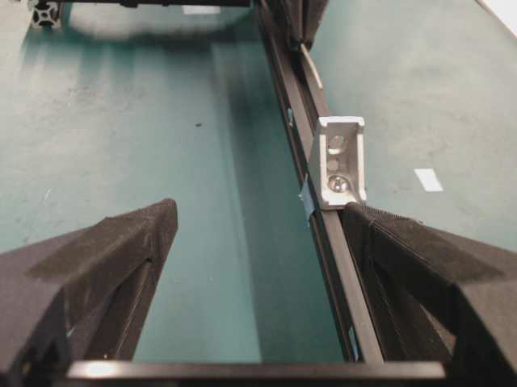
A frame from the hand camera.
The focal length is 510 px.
is the block thinner than 4 centimeters across
Yes.
What size is the block along its longest edge?
4 centimeters.
